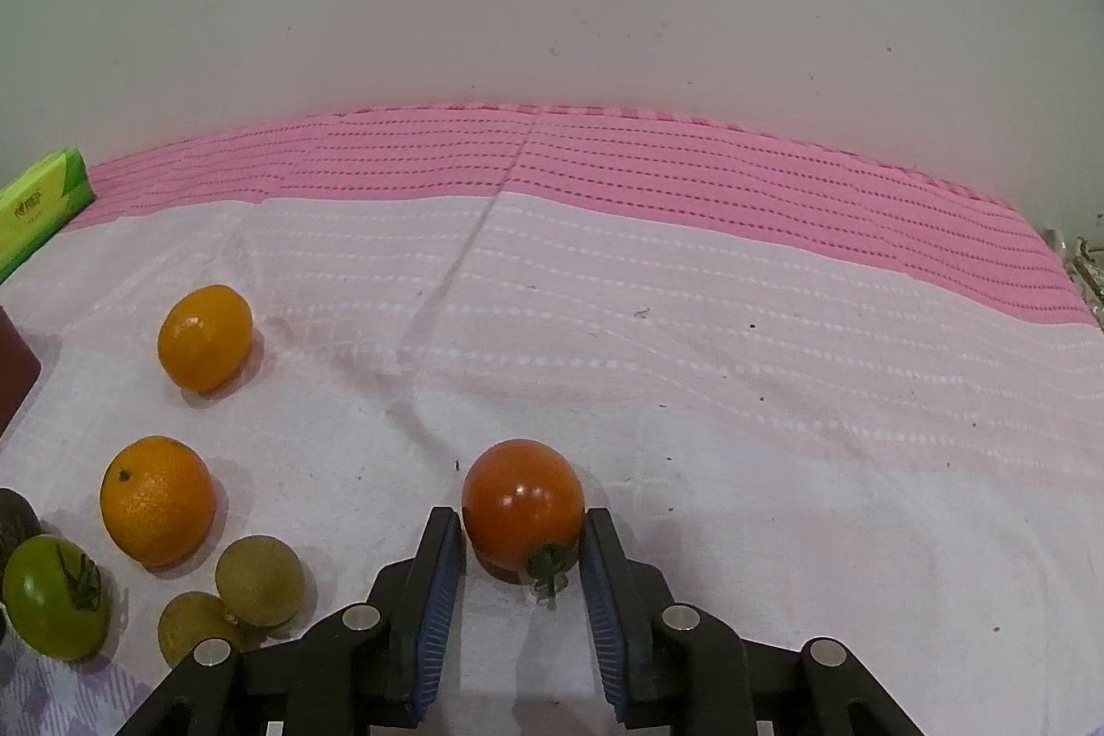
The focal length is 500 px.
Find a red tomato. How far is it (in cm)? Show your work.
Pixel: (524, 502)
Opposite edges: (495, 565), (551, 448)
Apparent size = √((551 - 495)² + (565 - 448)²) = 130 px
Real size ≈ 3.0 cm
Depth = focal length × real size / apparent size = 500 × 3.0 / 130 = 11.5 cm
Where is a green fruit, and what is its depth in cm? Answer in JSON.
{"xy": [259, 572], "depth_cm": 10.2}
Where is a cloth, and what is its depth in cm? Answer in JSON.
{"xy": [835, 396], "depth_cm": 15.5}
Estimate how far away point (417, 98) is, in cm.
33.9
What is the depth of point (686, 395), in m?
0.155
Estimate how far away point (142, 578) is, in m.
0.115
